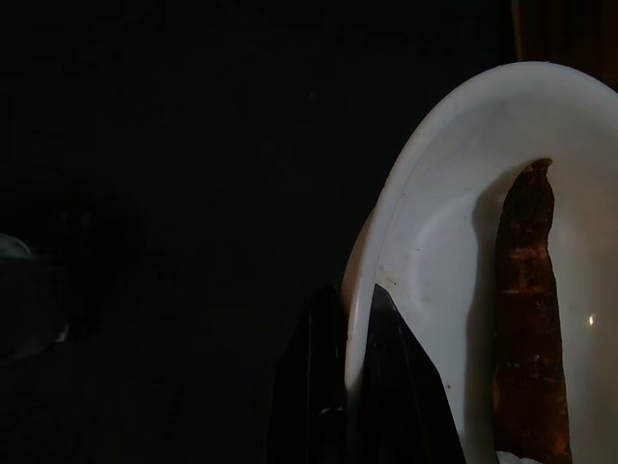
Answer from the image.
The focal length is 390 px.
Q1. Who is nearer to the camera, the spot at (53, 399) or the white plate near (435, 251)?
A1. the white plate near (435, 251)

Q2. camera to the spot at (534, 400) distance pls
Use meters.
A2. 0.115 m

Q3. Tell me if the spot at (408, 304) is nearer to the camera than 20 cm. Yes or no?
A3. yes

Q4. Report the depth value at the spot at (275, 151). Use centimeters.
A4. 43.3 cm

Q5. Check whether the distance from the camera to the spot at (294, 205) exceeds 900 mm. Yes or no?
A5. no

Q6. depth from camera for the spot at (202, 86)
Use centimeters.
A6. 41.2 cm

